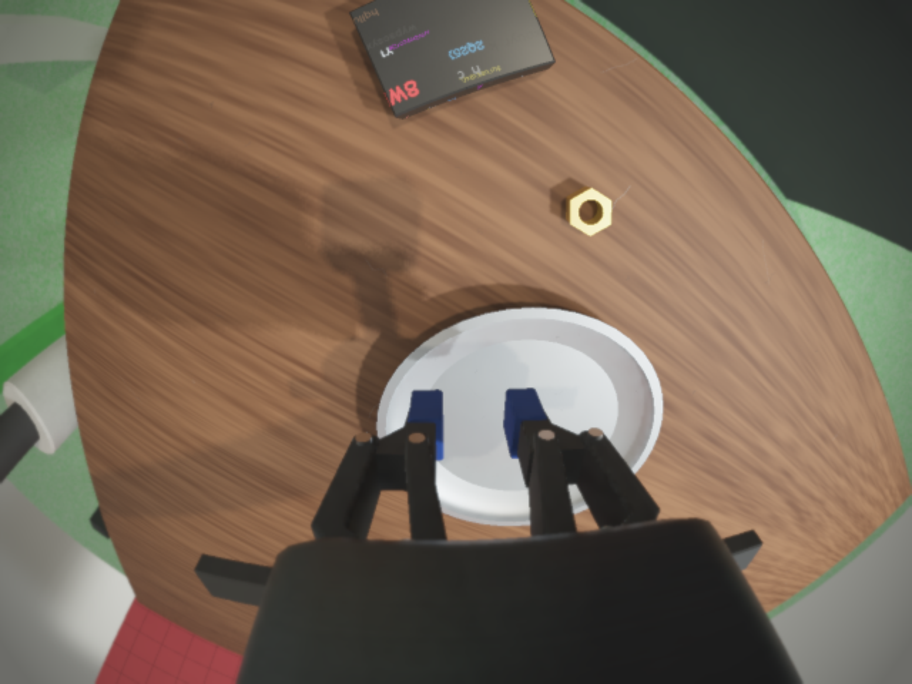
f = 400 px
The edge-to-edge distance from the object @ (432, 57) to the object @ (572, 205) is 4.8 centimeters.
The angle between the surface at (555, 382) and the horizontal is 0°.
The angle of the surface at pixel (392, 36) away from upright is 90°.
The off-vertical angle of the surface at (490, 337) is 67°.
